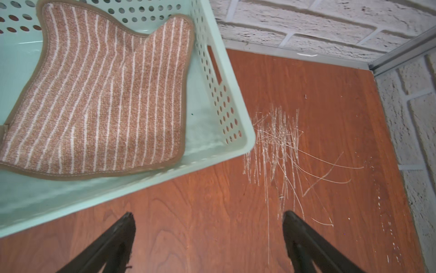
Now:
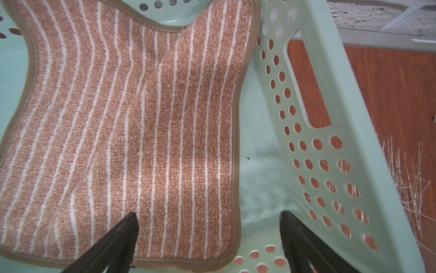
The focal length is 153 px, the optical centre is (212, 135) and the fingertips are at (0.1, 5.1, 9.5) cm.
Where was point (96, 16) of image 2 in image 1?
[94, 22]
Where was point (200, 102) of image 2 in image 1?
[160, 78]
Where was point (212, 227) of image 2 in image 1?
[166, 151]
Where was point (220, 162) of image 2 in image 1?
[173, 115]
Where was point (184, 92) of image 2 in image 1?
[149, 71]
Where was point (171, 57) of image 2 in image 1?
[141, 48]
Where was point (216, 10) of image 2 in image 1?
[168, 25]
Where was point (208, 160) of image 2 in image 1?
[165, 113]
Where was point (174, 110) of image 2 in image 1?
[143, 81]
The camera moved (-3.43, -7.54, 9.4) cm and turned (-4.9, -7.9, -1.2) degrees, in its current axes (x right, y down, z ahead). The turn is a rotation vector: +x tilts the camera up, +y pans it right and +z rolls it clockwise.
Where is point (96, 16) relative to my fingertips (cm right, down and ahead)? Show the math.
Match in image 1: (94, 22)
Lens distortion: small
Without the rotation = (94, 22) rotated by (4.9, 7.9, 1.2) degrees = (121, 10)
Shift in x = 121 - 96 = 25 px
Pixels from centre = 121 - 212 = -91 px
Depth = (focal length × move right - pixels from centre × move ahead) / shift = (153 × (-3.43) - (-91) × 9.4) / 25 = (-524.79 - (-855.4)) / 25 = 330.61 / 25 = 13.2 cm
Right of the camera ≈ -10.1 cm
Down from the camera ≈ -9.5 cm
Offset = (right, down, depth) - fingertips = (-10.1, -9.5, 13.2) - (0.1, 5.1, 9.5) = (-10.2, -14.6, 3.7) cm
If I closed now, would that point be between the fingertips? no
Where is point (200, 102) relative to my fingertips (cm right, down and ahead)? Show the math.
Match in image 1: (160, 78)
Lens distortion: small, but non-square pixels can throw off triangulation
Estimated depth ≈ 14.3 cm
Right of the camera ≈ -1.1 cm
Down from the camera ≈ -2.8 cm
Offset = (right, down, depth) - fingertips = (-1.1, -2.8, 14.3) - (0.1, 5.1, 9.5) = (-1.2, -7.9, 4.8) cm
If I closed now, would that point be between the fingertips? no
